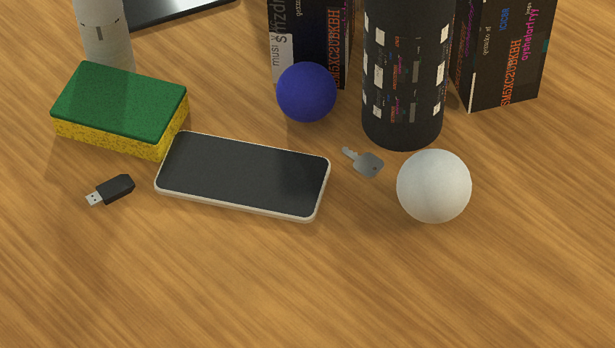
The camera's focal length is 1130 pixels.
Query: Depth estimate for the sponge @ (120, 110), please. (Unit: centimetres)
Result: Roughly 103.7 centimetres.
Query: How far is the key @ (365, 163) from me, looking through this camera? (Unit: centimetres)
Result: Maybe 103.1 centimetres.
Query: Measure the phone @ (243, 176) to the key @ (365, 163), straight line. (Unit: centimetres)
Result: roughly 11.1 centimetres
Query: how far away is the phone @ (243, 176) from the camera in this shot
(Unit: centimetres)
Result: It's roughly 101.9 centimetres from the lens.
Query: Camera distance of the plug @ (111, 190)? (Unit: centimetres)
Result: Its depth is about 101.3 centimetres.
